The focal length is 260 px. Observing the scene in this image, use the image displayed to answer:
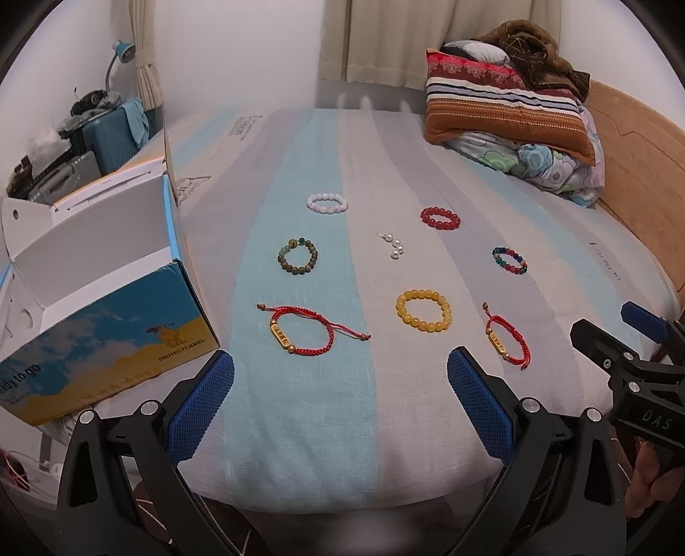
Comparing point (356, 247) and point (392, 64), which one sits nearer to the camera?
point (356, 247)

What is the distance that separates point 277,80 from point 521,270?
1291mm

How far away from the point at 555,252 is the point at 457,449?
1.566ft

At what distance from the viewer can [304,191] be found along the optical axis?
49.8 centimetres

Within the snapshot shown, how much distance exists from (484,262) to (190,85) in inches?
59.21

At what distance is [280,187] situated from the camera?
1.677 ft

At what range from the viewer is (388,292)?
0.317 meters

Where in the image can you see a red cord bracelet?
(301,333)

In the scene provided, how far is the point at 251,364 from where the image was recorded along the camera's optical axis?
0.240 metres

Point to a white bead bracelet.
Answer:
[326,203]

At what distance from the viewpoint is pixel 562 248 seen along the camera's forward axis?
43.7 cm

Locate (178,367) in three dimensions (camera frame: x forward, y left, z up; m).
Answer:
(0.219, 0.164, -0.087)

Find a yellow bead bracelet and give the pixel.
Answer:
(422, 310)

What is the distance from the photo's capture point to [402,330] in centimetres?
27.9

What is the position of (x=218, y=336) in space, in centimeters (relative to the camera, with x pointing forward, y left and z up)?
(25.8, 13.1, -5.9)

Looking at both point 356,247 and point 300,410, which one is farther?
point 356,247

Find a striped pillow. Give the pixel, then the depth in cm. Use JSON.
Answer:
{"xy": [504, 111], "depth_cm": 63.7}

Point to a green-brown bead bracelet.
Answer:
[297, 257]

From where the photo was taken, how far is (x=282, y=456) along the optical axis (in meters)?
0.180

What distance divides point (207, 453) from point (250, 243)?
0.288m

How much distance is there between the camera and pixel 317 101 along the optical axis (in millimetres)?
1072
